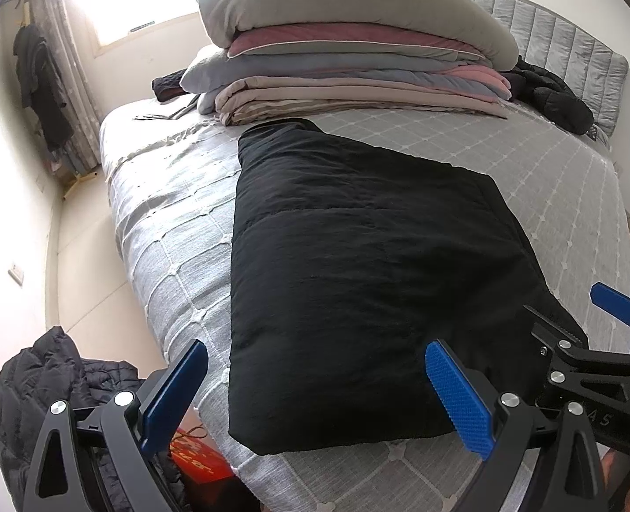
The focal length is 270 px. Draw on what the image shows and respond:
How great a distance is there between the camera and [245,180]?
0.295 meters

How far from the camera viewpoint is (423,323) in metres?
0.173

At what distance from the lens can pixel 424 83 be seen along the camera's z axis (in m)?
0.607

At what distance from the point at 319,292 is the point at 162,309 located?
21.4 centimetres

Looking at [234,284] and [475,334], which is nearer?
[475,334]

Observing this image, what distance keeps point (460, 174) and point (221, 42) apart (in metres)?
0.635

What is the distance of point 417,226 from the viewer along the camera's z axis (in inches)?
8.80

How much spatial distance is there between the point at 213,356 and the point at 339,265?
0.154 metres

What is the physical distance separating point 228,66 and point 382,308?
0.699 m

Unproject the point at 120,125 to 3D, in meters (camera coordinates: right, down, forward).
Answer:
(-0.735, -0.503, 0.749)

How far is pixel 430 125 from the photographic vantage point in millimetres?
567

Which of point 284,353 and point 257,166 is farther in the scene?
point 257,166

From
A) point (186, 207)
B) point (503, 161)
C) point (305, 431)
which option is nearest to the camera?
point (305, 431)

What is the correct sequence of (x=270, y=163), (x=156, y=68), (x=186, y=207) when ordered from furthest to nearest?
(x=156, y=68), (x=186, y=207), (x=270, y=163)

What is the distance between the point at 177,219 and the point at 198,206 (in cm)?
3.9

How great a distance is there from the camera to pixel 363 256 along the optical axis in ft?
0.643

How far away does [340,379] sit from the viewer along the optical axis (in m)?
0.144

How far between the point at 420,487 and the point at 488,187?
327 millimetres

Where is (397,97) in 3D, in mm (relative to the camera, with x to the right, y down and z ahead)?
(218, -423, 609)

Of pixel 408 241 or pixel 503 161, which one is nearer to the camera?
pixel 408 241

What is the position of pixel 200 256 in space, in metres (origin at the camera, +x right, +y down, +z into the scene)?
(-0.140, 0.000, 0.313)

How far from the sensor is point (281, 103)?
23.23 inches

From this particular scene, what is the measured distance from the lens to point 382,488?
0.502 ft
